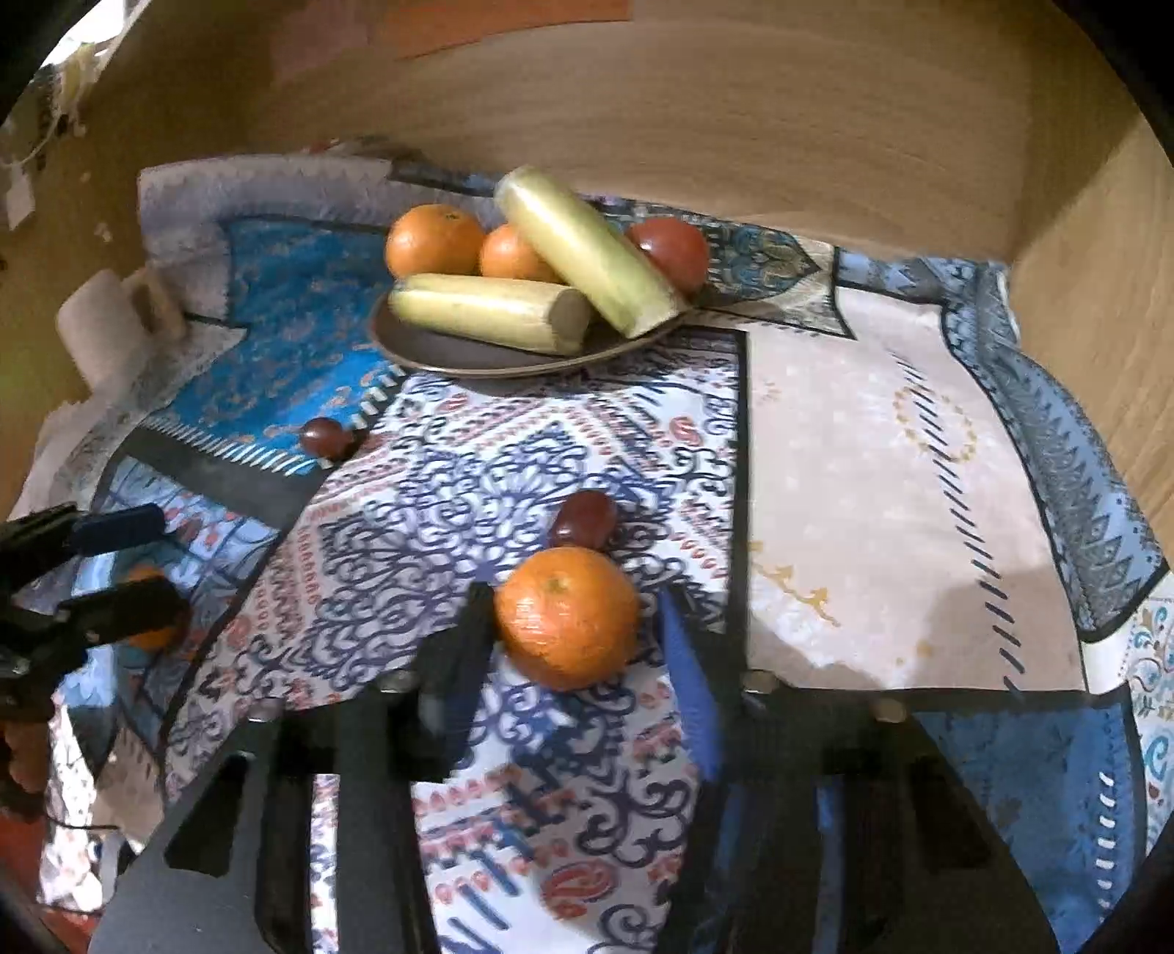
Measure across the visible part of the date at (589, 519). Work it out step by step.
Real size ≈ 1.8 cm
Opposite edges: (556, 516), (617, 522)
Apparent size = √((617 − 556)² + (522 − 516)²) = 61 px
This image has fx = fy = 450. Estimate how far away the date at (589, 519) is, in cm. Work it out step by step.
Depth = focal length × real size / apparent size = 450 × 1.8 / 61 = 13.3 cm
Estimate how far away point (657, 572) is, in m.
0.134
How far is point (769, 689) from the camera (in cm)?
7.4
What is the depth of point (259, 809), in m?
0.041
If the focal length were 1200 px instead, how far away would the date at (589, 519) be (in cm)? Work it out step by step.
Depth = focal length × real size / apparent size = 1200 × 1.8 / 61 = 35.4 cm
